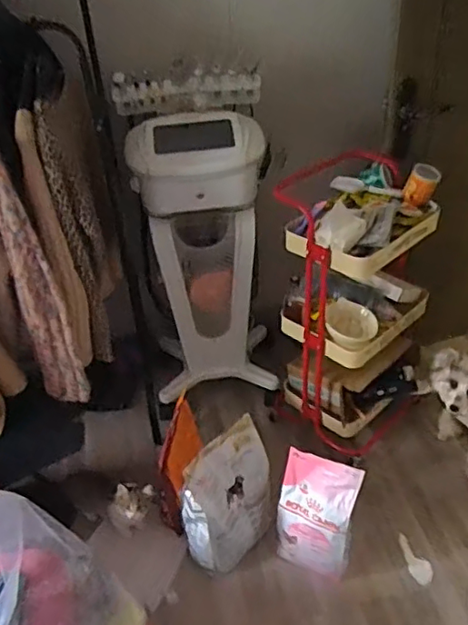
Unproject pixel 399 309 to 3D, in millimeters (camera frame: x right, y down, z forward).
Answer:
(494, -9, 1770)

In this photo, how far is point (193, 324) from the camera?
199.4 centimetres

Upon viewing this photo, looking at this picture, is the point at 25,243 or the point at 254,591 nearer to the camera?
the point at 25,243

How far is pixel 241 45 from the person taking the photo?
70.39 inches

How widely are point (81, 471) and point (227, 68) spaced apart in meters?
1.357

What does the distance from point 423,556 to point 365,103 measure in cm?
134.2

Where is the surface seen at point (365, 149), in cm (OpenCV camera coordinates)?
(40.2, -49.7, 181.2)

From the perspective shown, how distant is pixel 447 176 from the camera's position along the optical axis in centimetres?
197.4

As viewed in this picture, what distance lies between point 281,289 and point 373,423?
2.000 feet

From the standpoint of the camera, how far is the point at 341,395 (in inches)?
71.34

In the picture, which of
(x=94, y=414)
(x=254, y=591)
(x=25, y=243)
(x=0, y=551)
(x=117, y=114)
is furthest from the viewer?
(x=94, y=414)

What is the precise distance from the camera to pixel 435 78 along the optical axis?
1.748 metres

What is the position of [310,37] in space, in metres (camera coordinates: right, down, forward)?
(0.228, -0.821, 1.778)

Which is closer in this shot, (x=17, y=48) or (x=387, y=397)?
(x=17, y=48)

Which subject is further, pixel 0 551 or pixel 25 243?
pixel 25 243

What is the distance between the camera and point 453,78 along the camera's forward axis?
5.802 ft

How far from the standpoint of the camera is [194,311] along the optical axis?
6.508 feet

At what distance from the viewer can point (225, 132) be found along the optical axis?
66.69 inches

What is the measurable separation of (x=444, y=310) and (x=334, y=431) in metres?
0.702

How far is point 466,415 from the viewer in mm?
1577

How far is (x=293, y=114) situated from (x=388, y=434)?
1068mm

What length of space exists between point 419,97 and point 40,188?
111.7 centimetres

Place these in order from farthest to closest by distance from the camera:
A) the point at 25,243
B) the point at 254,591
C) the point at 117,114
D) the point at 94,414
the point at 94,414 > the point at 117,114 > the point at 254,591 > the point at 25,243
